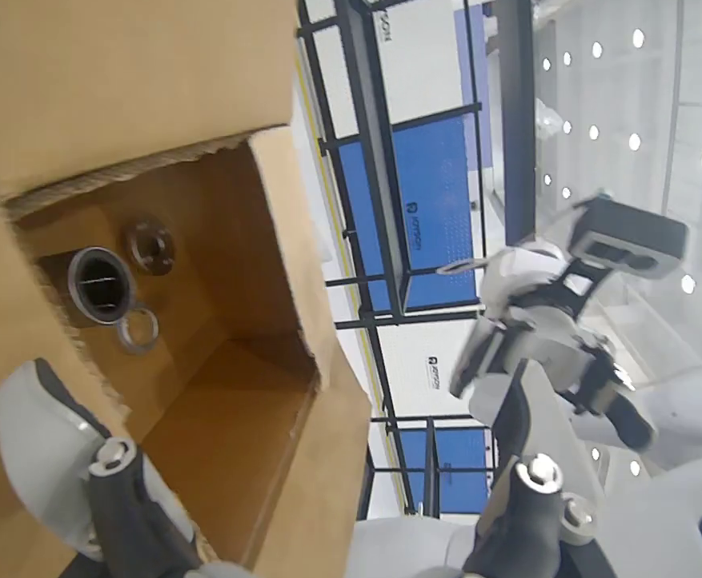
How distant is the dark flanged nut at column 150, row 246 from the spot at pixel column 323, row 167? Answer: Approximately 2.983 m.
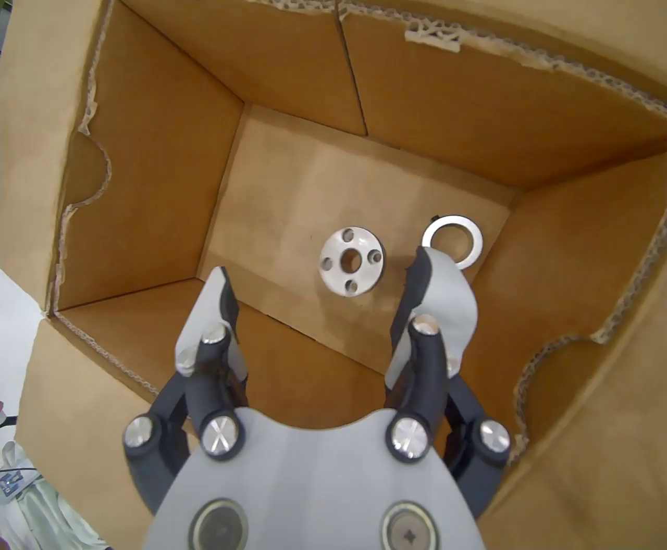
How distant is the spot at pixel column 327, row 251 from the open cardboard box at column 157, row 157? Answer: Approximately 0.169 m.
